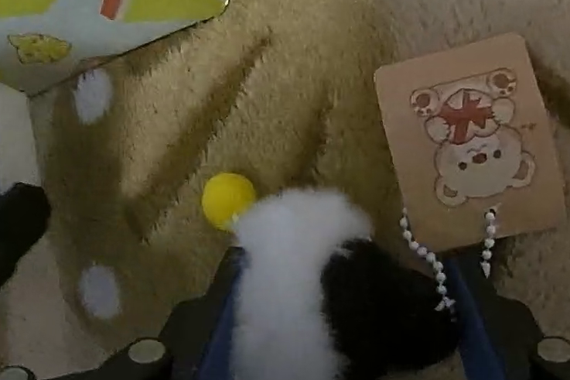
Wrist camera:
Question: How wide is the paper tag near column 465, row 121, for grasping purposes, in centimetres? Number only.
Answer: 3.9

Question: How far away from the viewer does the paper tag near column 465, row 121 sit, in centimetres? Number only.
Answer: 11.2

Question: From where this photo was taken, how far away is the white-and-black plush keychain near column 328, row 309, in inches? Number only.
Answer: 4.1

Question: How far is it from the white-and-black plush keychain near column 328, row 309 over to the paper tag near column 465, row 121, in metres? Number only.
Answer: 0.055

